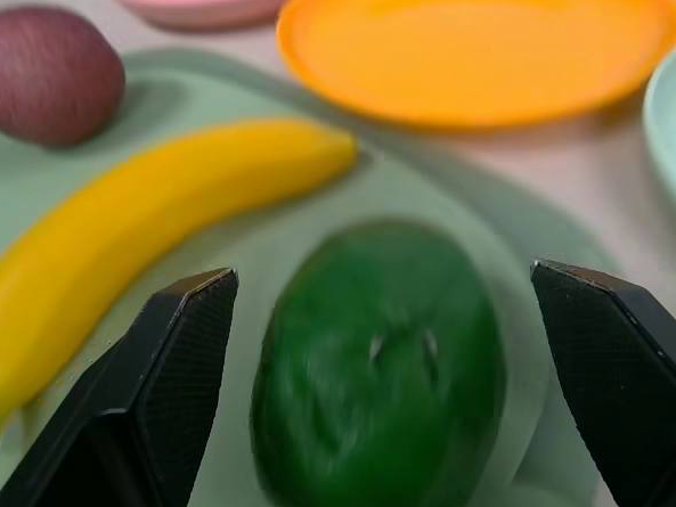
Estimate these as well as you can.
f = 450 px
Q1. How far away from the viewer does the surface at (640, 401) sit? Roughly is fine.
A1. 7 centimeters.

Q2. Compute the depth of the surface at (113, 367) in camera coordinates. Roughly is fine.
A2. 6 centimeters.

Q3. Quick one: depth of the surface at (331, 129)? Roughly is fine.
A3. 18 centimeters.

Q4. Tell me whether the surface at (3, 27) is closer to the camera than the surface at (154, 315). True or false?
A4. False.

